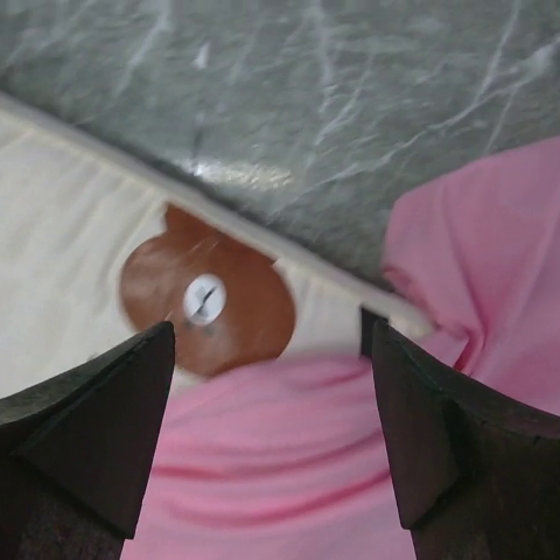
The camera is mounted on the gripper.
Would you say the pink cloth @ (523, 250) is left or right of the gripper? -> right
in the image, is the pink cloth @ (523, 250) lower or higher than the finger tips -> higher
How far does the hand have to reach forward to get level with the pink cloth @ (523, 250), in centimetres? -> 9.8 centimetres
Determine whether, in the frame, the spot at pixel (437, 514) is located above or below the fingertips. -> below
